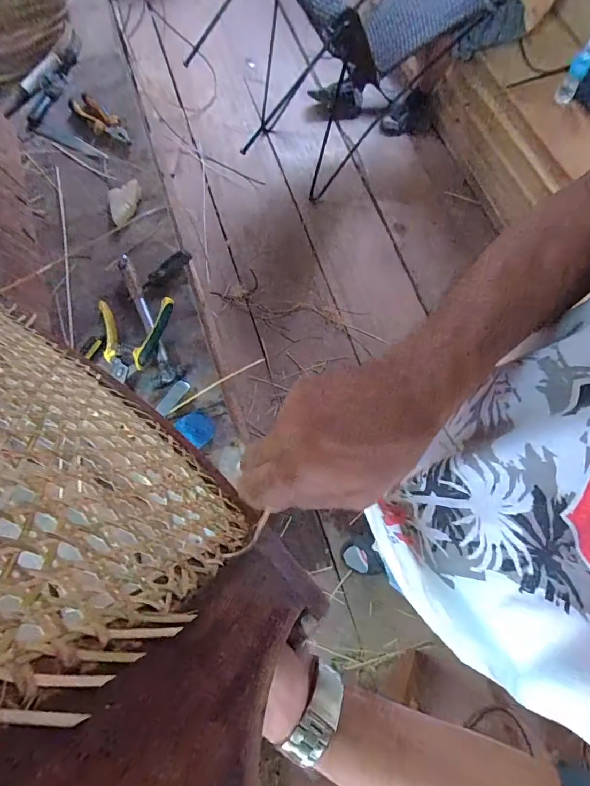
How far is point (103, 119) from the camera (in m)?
0.81
